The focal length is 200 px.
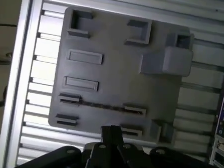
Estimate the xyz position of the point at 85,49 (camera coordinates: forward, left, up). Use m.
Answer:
(0.333, 0.045, 0.059)

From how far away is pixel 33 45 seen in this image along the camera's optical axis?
333 mm

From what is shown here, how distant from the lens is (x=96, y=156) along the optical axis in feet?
0.354

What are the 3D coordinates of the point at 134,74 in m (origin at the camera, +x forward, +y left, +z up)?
(0.345, -0.037, 0.016)

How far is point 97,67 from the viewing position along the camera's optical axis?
0.337 m

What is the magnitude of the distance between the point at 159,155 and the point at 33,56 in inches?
11.30

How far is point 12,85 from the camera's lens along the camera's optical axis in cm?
33.3

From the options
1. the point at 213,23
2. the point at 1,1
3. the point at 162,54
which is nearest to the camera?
the point at 162,54

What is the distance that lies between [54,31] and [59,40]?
0.058ft

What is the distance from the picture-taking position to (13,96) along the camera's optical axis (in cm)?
33.4

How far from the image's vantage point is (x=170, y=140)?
326mm

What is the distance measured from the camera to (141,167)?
9.8 centimetres

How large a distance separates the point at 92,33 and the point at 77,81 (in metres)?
0.085

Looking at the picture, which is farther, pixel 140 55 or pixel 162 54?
pixel 140 55

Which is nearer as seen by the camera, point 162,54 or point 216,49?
point 162,54

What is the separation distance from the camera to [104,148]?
0.121 m

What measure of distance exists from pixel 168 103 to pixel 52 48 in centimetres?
22.2
